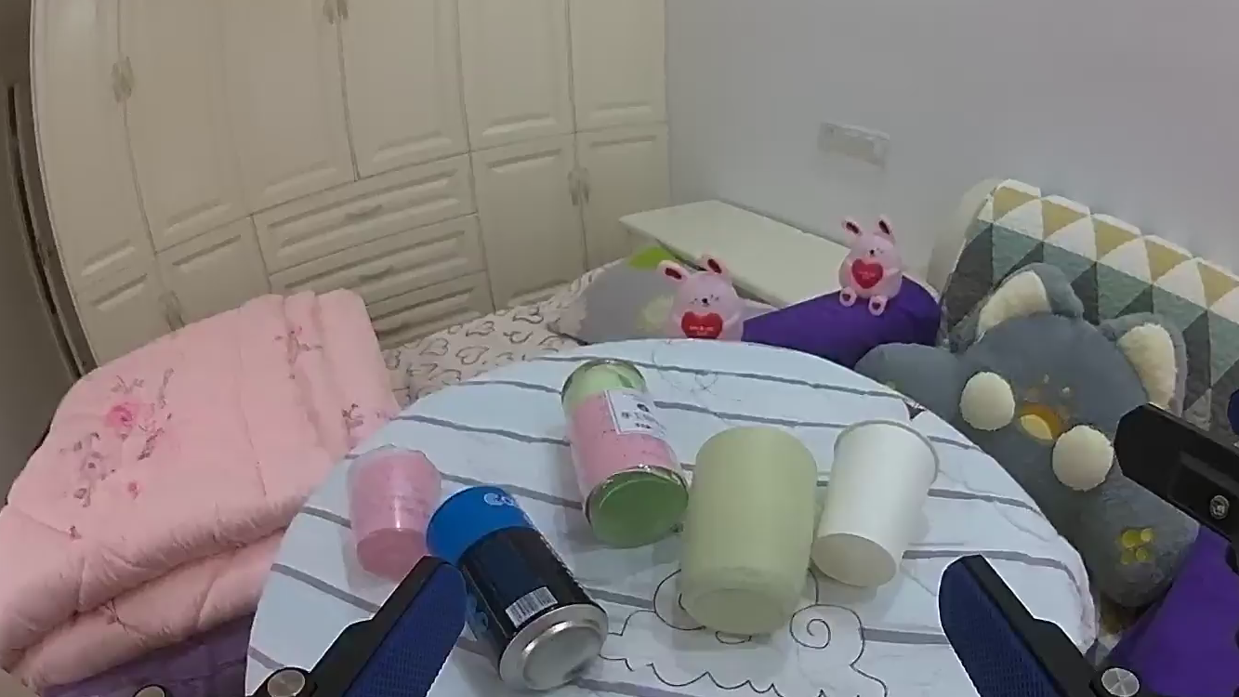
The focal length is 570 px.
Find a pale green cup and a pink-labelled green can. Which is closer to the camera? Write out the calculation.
Pale green cup: pixel (749, 516), depth: about 29.7 cm
Pink-labelled green can: pixel (630, 479), depth: about 33.0 cm
Compare the depths: 29.7 < 33.0
Answer: pale green cup
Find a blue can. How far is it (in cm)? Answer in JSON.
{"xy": [537, 621], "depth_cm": 24.4}
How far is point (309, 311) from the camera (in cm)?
117.6
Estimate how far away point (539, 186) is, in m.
1.92
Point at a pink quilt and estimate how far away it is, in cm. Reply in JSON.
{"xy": [228, 386], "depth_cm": 82.6}
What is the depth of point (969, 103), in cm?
104.6
